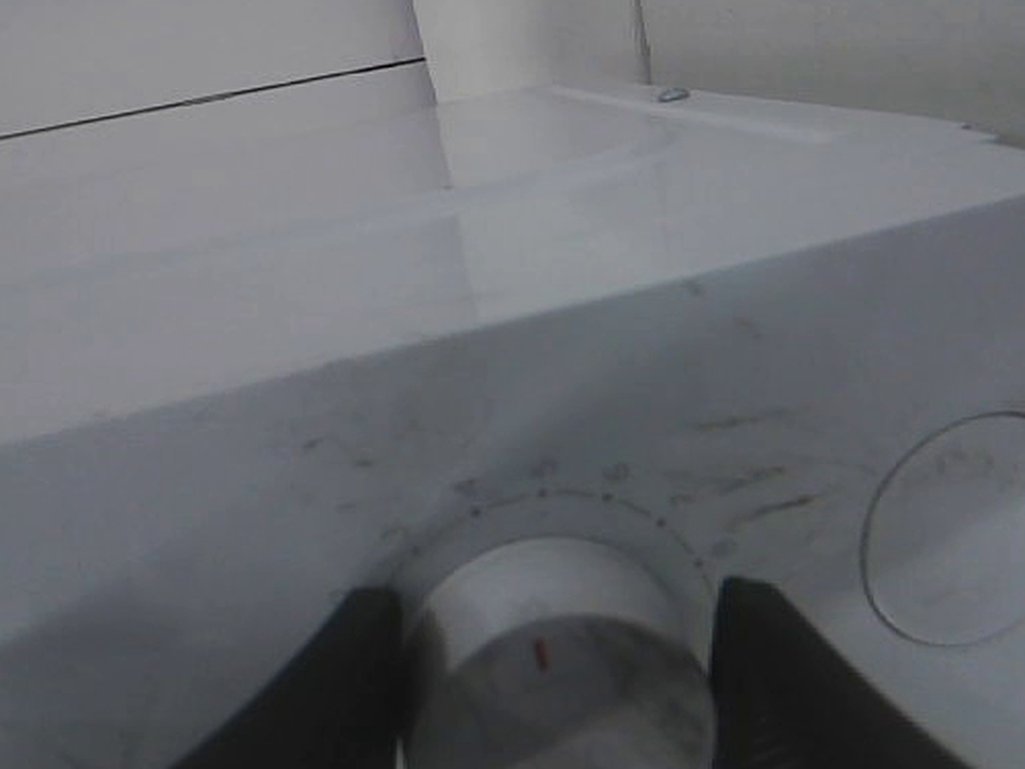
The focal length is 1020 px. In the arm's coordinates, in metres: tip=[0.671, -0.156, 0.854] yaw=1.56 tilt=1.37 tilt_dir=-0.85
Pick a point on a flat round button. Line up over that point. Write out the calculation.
Flat round button: pixel (972, 530)
Spot straight below the gripper: (553, 656)
Gap right in the picture ≈ -0.006 m (as if seen from straight overhead; perspective puts the point's pixel right of the landing spot)
Gap up in the picture ≈ -0.016 m (as if seen from straight overhead; perspective puts the point's pixel above the landing spot)
Picture right, in the arm's axes = (cos(yaw), sin(yaw)) = (cos(1.56), sin(1.56)) = (0.011, 1.000)
Picture up, in the arm's axes = (-sin(yaw), cos(yaw)) = (-1.000, 0.011)
Move = gap right × picture right + gap up × picture up = -0.006 × (0.011, 1.000) + (-0.016) × (-1.000, 0.011) = (0.016, -0.006) m
New position = tip + move = (0.671, -0.156) + (0.016, -0.006) = (0.687, -0.162) m
Distance to move = √(0.016² + (-0.006)²) = 0.017 m
Lined up already (within 0.02 m)? 0.017 < 0.02, so yes
